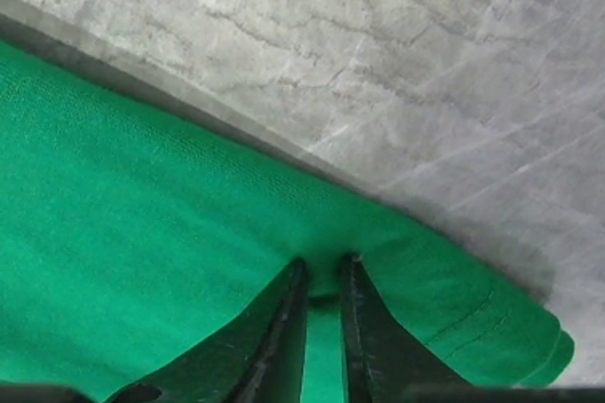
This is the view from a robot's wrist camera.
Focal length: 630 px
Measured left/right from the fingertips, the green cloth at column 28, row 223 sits 6 cm left.
